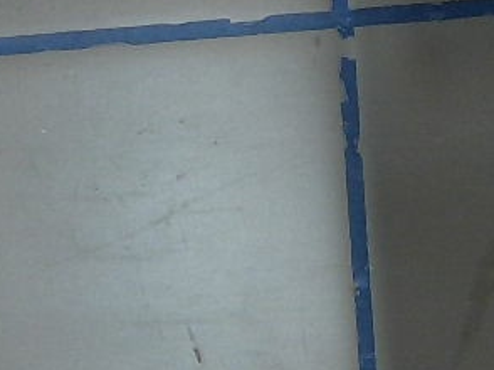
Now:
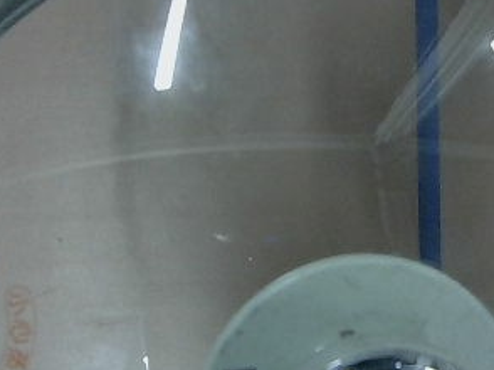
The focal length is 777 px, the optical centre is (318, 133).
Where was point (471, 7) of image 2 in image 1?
out of view
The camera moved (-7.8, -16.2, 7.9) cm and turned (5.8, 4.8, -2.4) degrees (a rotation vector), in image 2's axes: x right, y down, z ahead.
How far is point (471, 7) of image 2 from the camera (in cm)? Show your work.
In image 1: out of view, so can't triangulate
Estimated depth ≈ 33.9 cm
